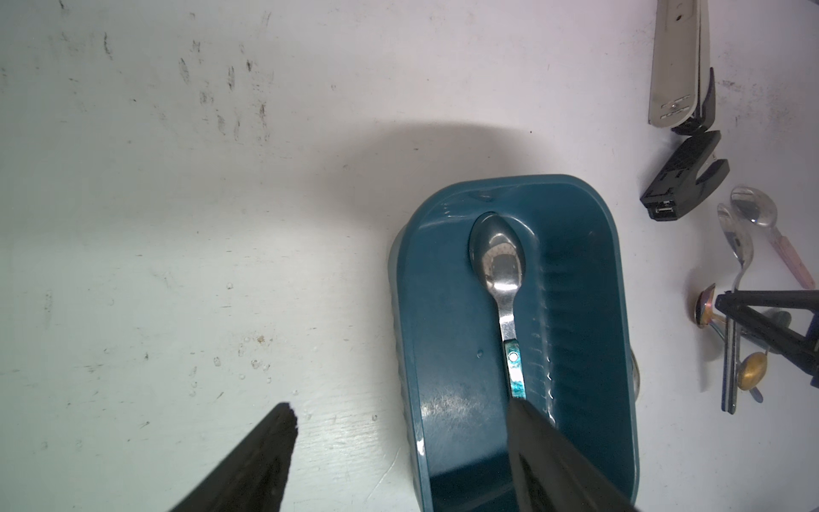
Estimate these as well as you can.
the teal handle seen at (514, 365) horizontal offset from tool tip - Right by 89 mm.
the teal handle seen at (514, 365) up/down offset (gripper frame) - Down by 96 mm.
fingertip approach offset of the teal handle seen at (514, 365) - 109 mm.
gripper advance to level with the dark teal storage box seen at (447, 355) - 108 mm.
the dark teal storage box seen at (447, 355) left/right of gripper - Right.
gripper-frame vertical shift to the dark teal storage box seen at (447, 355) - Down by 84 mm.
